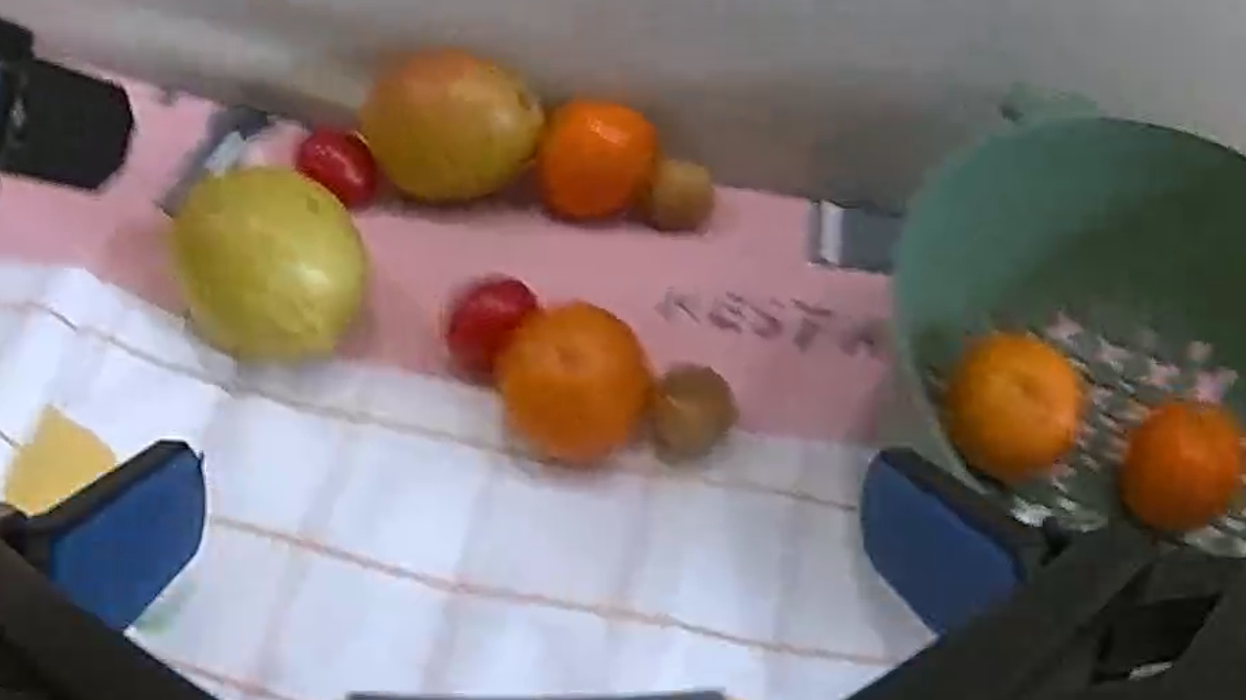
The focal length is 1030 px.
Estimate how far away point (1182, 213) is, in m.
0.289
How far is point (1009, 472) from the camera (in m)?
0.266
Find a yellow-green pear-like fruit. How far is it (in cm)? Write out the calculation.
Location: (269, 264)
Endpoints: (253, 165), (286, 363)
Apparent size = √((286 − 253)² + (363 − 165)²) = 201 px
Actual size ≈ 6.0 cm
Depth = focal length × actual size / apparent size = 1030 × 6.0 / 201 = 30.7 cm
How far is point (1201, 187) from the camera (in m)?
0.282
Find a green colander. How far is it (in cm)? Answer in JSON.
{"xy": [1235, 223], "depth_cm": 28.0}
